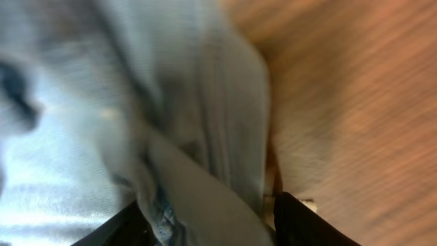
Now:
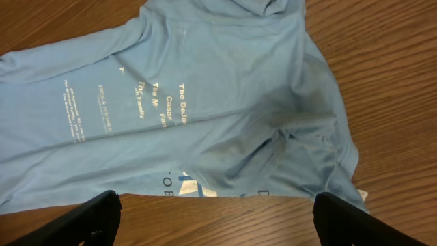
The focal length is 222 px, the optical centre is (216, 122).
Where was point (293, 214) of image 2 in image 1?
out of view
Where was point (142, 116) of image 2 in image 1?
out of view
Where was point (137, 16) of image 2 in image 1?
out of view
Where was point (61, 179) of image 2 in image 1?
out of view
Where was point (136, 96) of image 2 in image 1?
out of view
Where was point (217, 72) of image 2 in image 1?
out of view
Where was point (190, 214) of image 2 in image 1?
out of view
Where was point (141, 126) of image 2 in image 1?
out of view
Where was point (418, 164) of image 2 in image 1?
out of view
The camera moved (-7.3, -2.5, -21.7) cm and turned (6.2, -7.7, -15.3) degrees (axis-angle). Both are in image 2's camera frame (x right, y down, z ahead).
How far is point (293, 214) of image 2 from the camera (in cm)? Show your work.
Same point in image 1: out of view, so can't triangulate
Estimated depth: about 31.6 cm
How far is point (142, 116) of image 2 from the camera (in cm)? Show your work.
Same point in image 1: out of view, so can't triangulate
Estimated depth: about 33.6 cm
